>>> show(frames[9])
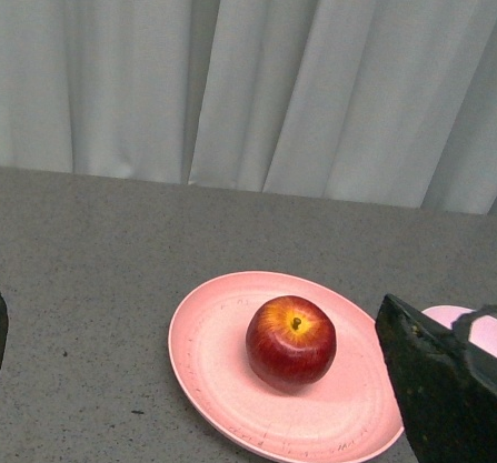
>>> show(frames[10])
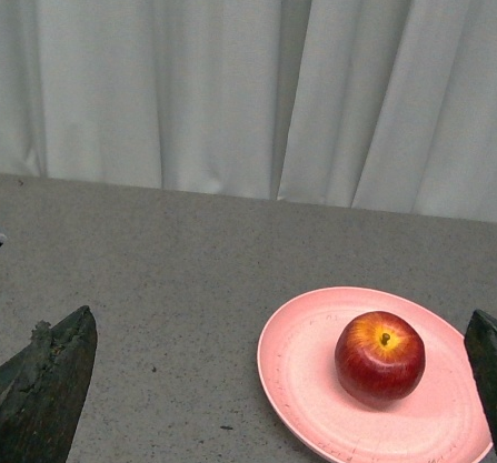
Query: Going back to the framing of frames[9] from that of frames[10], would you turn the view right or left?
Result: right
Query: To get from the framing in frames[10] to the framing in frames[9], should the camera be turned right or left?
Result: right
